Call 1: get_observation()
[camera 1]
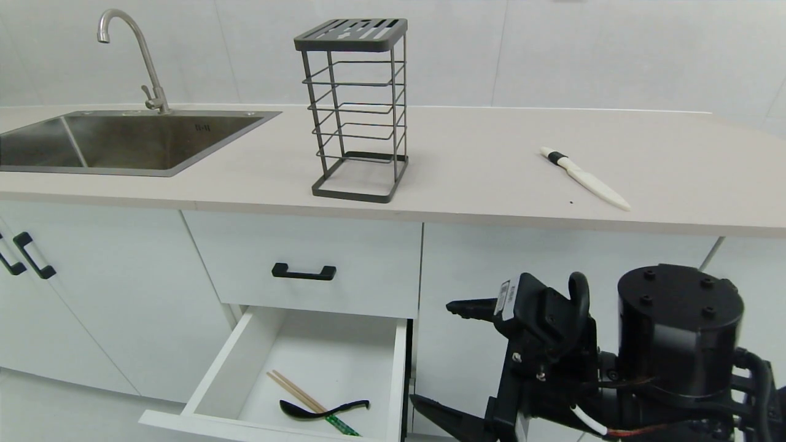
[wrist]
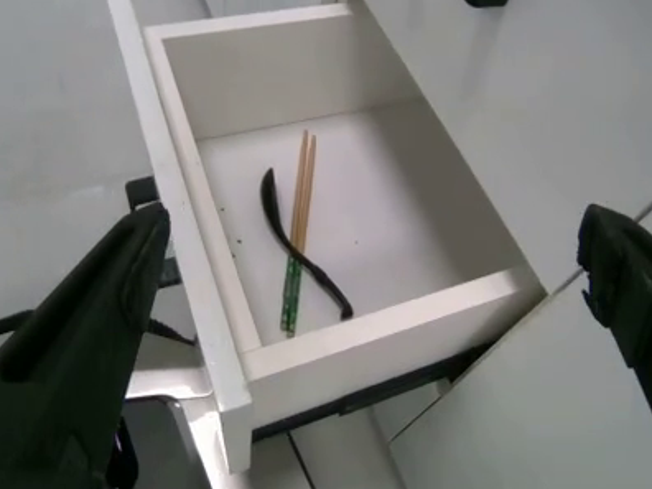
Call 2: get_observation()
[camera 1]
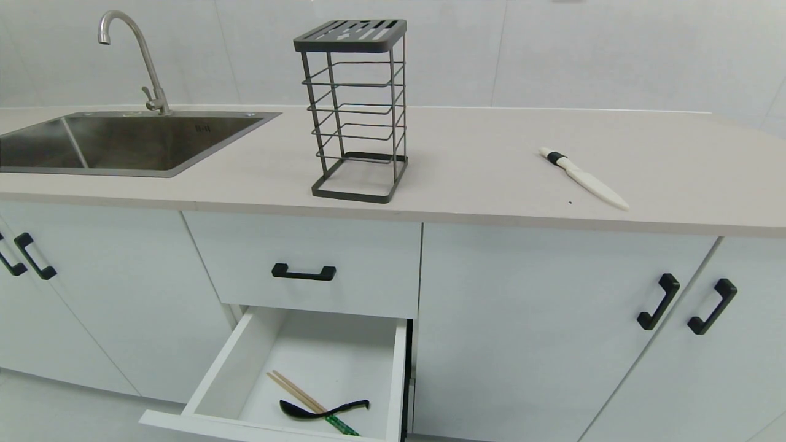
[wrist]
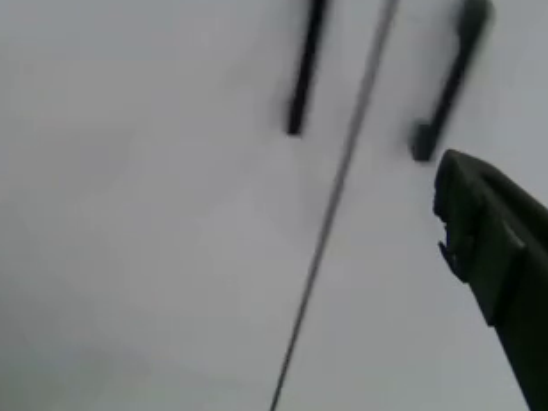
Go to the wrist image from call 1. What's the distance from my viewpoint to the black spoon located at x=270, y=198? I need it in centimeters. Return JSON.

{"estimate_cm": 54.0}

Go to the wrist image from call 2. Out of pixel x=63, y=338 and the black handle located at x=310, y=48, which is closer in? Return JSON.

{"estimate": "black handle located at x=310, y=48"}

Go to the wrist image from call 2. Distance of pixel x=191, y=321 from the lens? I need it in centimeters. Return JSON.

{"estimate_cm": 56.0}

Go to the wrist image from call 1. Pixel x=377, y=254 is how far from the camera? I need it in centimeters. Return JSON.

{"estimate_cm": 51.8}

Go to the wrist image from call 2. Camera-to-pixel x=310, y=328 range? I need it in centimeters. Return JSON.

{"estimate_cm": 55.6}

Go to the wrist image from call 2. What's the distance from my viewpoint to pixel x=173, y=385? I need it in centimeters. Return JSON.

{"estimate_cm": 63.0}

